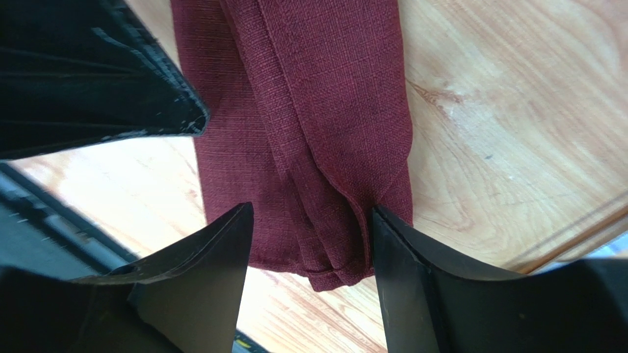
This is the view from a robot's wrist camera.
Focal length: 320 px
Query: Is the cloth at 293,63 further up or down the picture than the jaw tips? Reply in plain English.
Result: The cloth at 293,63 is further up in the picture.
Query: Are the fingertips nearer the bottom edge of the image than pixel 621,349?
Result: No.
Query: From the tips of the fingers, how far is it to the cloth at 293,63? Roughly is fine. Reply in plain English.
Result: The distance from the fingertips to the cloth at 293,63 is 67 mm.
